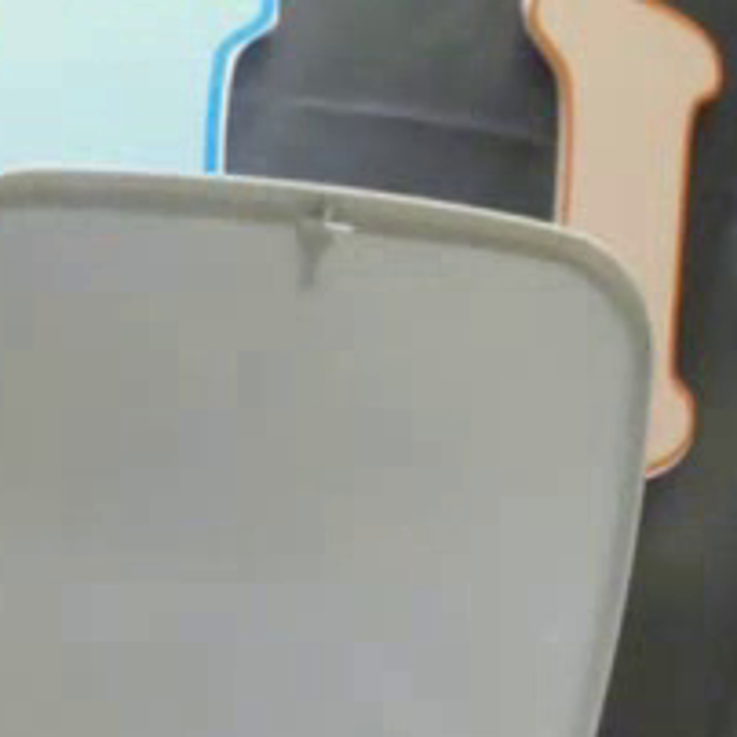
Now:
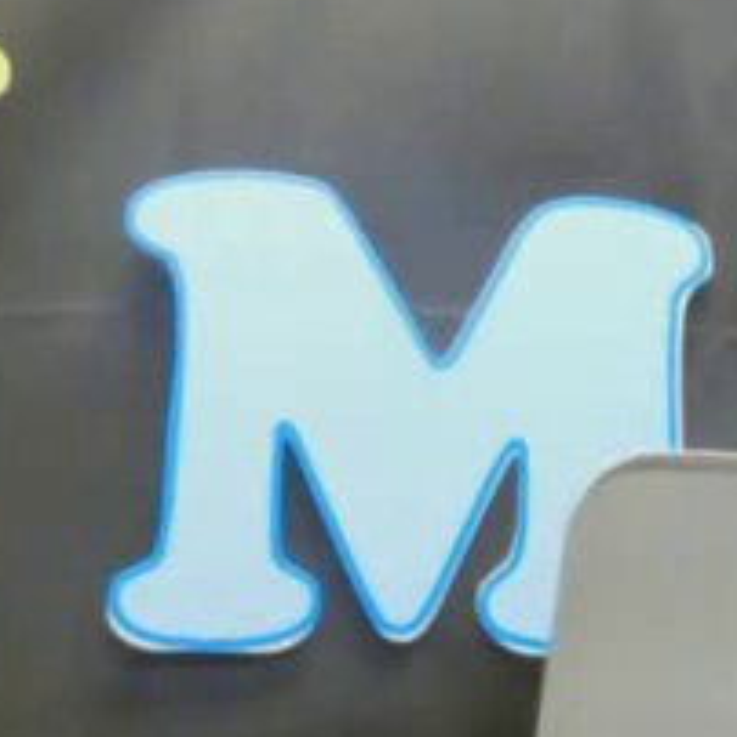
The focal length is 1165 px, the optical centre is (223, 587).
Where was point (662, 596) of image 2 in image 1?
[86, 418]
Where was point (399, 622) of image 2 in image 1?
out of view
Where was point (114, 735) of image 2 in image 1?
out of view
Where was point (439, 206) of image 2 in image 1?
out of view
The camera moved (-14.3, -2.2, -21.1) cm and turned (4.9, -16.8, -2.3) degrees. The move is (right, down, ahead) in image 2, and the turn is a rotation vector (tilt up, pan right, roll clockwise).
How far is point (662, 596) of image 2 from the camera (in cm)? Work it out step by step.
In image 1: (86, 418)
Lens distortion: too large to triangulate
Depth ≈ 48.7 cm
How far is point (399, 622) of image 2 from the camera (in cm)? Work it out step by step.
In image 1: out of view, so can't triangulate
Depth ≈ 71.5 cm
